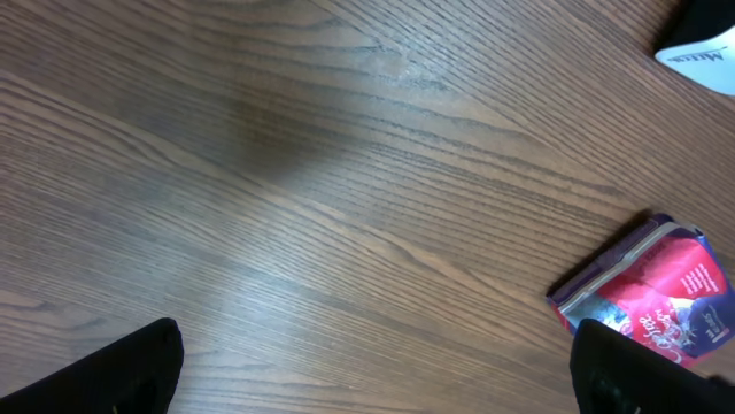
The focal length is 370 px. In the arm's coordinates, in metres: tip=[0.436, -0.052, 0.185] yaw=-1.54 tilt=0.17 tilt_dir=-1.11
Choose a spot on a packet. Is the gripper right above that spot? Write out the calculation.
Packet: pixel (651, 288)
Where the gripper would land: (326, 155)
Gap right in the picture ~ 0.258 m
Gap up in the picture ~ -0.103 m
Picture right, in the arm's axes = (cos(yaw), sin(yaw)) = (cos(-1.54), sin(-1.54)) = (0.031, -1.000)
Picture up, in the arm's axes = (-sin(yaw), cos(yaw)) = (1.000, 0.031)
Move = gap right * picture right + gap up * picture up = 0.258 * (0.031, -1.000) + (-0.103) * (1.000, 0.031) = (-0.095, -0.261) m
Goal = tip + move = (0.436, -0.052) + (-0.095, -0.261) = (0.341, -0.313) m
Distance to move = sqrt((-0.095)**2 + (-0.261)**2) = 0.278 m
Lined up (within 0.02 m)? 0.278 >= 0.02, so no
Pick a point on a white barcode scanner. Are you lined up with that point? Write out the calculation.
White barcode scanner: pixel (697, 47)
Where the gripper would land: (326, 155)
Gap right in the picture ~ 0.233 m
Gap up in the picture ~ 0.077 m
Picture right, in the arm's axes = (cos(yaw), sin(yaw)) = (cos(-1.54), sin(-1.54)) = (0.031, -1.000)
Picture up, in the arm's axes = (-sin(yaw), cos(yaw)) = (1.000, 0.031)
Move = gap right * picture right + gap up * picture up = 0.233 * (0.031, -1.000) + 0.077 * (1.000, 0.031) = (0.084, -0.231) m
Goal = tip + move = (0.436, -0.052) + (0.084, -0.231) = (0.520, -0.283) m
Distance to move = sqrt(0.084**2 + (-0.231)**2) = 0.246 m
Lined up (within 0.02 m)? 0.246 >= 0.02, so no
